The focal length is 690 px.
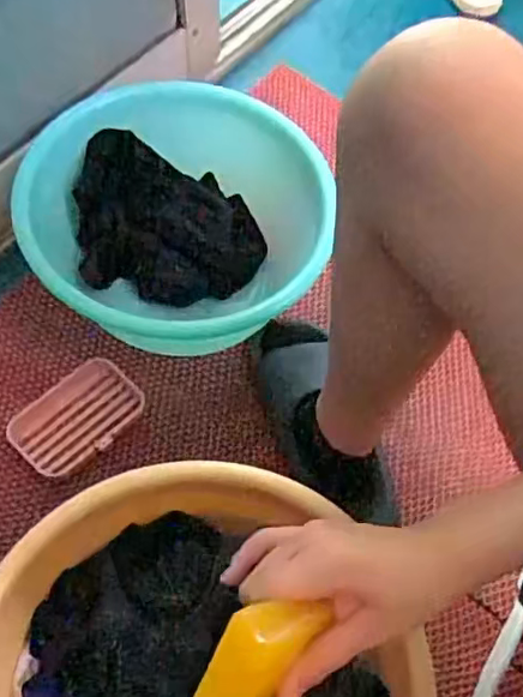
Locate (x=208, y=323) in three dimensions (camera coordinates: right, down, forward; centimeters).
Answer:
(-5.1, -2.3, 66.0)

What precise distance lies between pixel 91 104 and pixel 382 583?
619 millimetres

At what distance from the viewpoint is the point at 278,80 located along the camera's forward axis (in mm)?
992

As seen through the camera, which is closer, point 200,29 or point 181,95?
point 181,95

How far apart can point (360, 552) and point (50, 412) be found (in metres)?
0.49

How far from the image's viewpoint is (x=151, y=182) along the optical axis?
82.5 centimetres

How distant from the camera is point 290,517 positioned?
588 mm

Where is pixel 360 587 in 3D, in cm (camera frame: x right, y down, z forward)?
(4.9, 11.8, 32.8)

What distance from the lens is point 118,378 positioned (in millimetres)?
743

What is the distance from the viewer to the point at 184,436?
73.5cm

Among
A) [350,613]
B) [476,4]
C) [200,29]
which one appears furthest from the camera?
[476,4]

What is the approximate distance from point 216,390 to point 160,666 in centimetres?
29.1

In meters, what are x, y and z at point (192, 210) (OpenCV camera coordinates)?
(-0.082, -0.164, 0.848)

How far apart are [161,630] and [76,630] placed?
7.2 centimetres

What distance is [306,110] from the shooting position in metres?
1.02

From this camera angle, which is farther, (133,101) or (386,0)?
(386,0)

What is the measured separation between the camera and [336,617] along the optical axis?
0.33 m

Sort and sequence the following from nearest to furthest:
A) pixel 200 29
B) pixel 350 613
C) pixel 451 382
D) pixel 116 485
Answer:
pixel 350 613
pixel 451 382
pixel 116 485
pixel 200 29

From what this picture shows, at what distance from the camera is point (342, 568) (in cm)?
32.9

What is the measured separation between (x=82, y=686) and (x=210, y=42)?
81.1 cm

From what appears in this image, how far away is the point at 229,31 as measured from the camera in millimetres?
973

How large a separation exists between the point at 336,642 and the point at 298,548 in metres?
0.05

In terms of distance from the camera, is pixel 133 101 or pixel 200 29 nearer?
pixel 133 101
